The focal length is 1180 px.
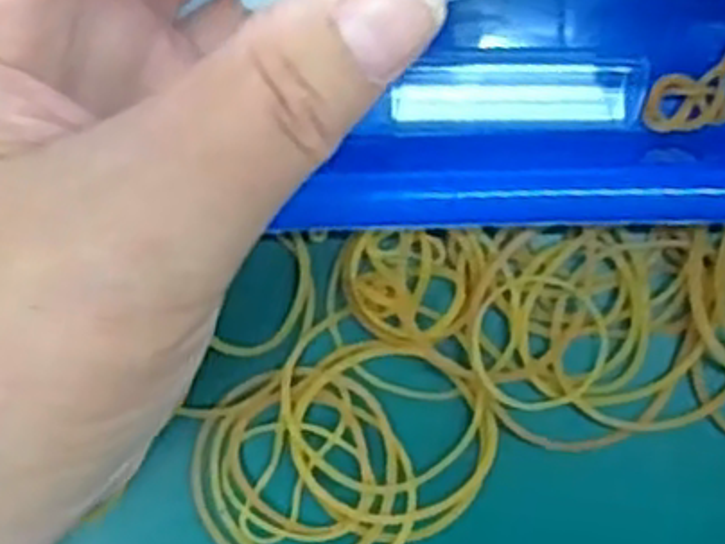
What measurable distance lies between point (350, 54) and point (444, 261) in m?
0.103

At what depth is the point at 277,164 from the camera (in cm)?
16.7

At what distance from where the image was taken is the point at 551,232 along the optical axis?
0.266 m

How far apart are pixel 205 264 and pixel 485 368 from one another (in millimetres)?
116

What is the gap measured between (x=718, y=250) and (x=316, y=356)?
9.3 centimetres

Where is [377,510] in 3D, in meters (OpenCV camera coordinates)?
(0.004, 0.055, 0.268)

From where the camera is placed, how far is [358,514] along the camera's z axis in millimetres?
268

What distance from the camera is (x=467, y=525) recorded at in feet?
0.913

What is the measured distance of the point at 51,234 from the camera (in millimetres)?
157

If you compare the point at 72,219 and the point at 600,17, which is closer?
the point at 72,219

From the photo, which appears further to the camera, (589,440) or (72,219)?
(589,440)

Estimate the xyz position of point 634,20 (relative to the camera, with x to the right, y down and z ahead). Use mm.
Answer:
(62, -57, 270)

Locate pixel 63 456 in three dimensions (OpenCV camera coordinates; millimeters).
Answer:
(-43, 27, 170)

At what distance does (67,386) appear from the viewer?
0.161 metres

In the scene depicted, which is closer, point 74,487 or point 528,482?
point 74,487

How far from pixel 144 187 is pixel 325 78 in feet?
0.098

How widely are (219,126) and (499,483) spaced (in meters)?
0.140

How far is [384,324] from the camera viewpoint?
0.262 m

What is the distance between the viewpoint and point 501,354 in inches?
10.54

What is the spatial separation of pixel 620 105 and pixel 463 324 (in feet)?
0.200

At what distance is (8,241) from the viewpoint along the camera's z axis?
0.516ft
